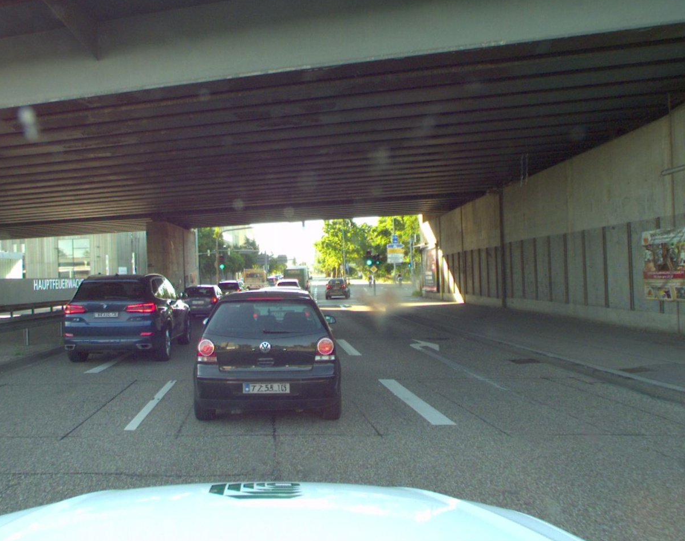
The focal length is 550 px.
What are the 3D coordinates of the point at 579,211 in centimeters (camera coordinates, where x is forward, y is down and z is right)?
(1653, -160, 624)

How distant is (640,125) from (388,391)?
11162 mm

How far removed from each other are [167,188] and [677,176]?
15339 mm

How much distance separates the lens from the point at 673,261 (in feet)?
41.7

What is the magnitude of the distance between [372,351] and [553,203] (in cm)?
882

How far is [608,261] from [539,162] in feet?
20.9

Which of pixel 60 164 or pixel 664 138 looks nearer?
pixel 664 138

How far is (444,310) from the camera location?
2319 cm

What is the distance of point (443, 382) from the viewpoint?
8548mm

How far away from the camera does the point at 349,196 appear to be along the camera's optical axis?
2587 centimetres

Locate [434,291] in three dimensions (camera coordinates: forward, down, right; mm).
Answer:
(33980, 1241, 5006)

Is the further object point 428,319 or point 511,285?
point 511,285

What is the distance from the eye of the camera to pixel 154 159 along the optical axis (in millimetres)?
15107

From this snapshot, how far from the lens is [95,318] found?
9.40 metres

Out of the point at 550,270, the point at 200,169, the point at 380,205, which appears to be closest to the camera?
the point at 200,169

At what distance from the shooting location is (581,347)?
36.6 feet

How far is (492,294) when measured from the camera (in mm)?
23855

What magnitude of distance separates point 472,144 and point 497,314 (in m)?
5.93

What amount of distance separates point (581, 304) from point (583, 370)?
7.46 metres

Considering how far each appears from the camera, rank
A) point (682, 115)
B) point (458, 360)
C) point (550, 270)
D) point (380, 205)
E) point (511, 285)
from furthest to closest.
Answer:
point (380, 205) > point (511, 285) > point (550, 270) > point (682, 115) > point (458, 360)

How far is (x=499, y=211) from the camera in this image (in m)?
22.6

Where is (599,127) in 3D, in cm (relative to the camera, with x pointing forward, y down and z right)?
(1546, -359, 628)

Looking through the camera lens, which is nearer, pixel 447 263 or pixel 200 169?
pixel 200 169
